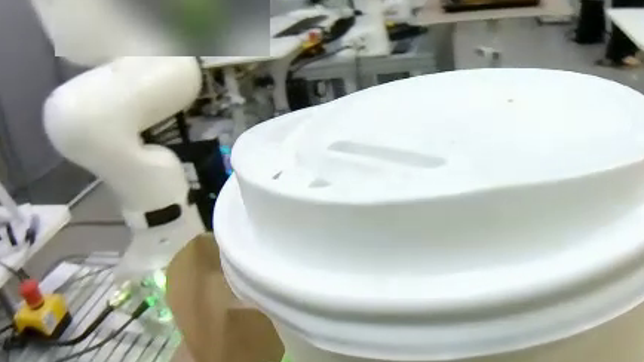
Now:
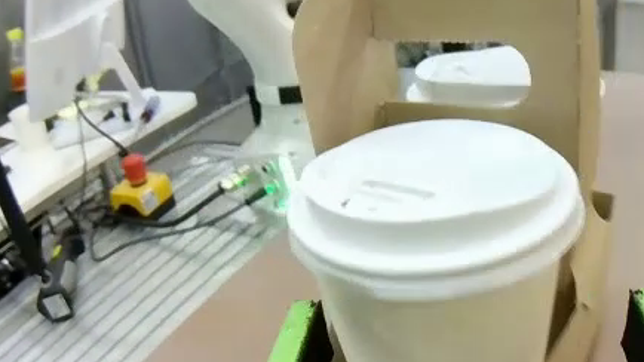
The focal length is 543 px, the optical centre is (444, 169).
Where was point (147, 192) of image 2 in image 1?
[46, 313]
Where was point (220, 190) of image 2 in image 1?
[109, 308]
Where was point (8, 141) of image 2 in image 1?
out of view
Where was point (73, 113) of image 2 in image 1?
out of view
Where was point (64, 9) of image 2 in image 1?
out of view
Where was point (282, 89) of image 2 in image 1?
[147, 214]
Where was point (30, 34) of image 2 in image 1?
out of view
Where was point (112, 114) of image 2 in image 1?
out of view
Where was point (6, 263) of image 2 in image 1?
out of view
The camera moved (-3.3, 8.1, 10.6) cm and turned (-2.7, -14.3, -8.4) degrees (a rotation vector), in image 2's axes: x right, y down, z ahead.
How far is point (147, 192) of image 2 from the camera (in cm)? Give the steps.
Same point in image 1: (46, 313)
Lens distortion: too large to triangulate
Estimated depth ≈ 74.7 cm
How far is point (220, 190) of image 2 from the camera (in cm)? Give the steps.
Same point in image 1: (109, 308)
Lens distortion: too large to triangulate
Estimated depth ≈ 72.0 cm
